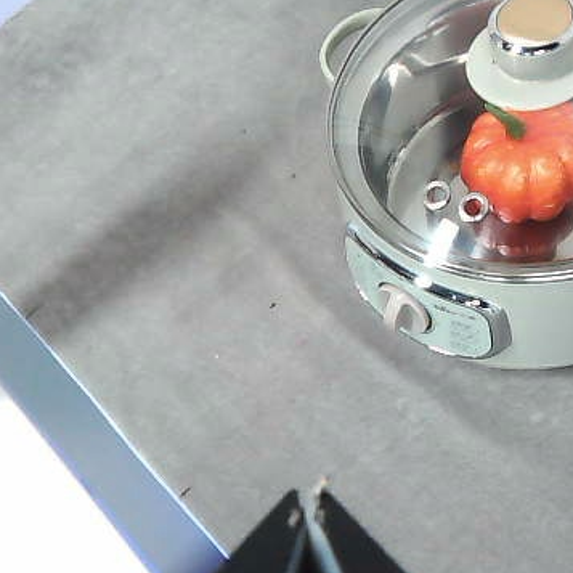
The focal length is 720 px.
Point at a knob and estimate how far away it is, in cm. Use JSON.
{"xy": [403, 313], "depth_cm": 43.8}
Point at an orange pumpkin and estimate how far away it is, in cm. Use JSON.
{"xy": [525, 158], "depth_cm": 44.4}
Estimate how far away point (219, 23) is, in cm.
70.8
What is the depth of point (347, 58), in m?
0.463
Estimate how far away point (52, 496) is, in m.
0.537
